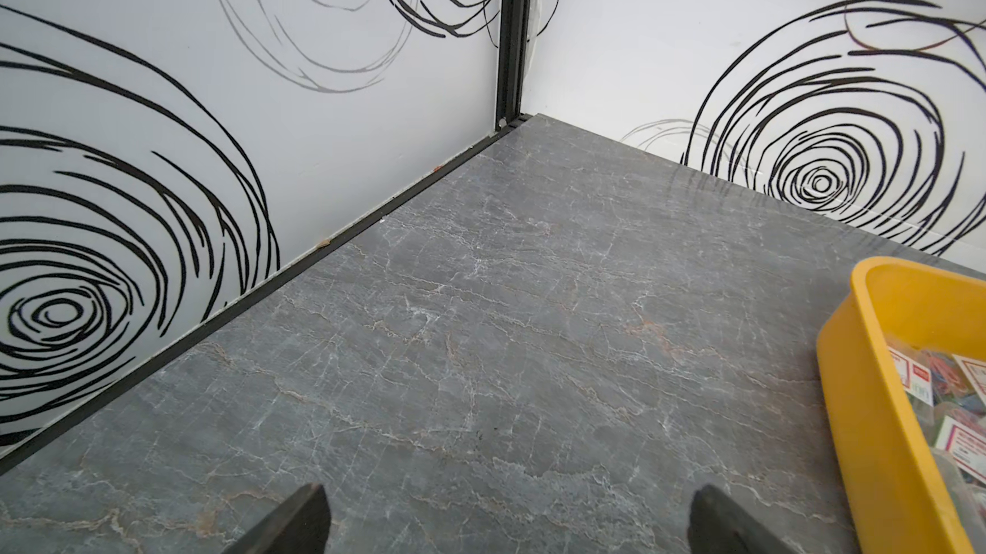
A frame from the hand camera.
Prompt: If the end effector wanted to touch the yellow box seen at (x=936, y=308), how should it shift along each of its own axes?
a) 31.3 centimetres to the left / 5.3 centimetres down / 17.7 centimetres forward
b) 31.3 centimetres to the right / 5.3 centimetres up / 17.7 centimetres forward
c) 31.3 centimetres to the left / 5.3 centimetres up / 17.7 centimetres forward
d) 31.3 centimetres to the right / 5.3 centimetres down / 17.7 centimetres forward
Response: d)

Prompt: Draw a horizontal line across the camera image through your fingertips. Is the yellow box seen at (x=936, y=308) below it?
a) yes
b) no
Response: b)

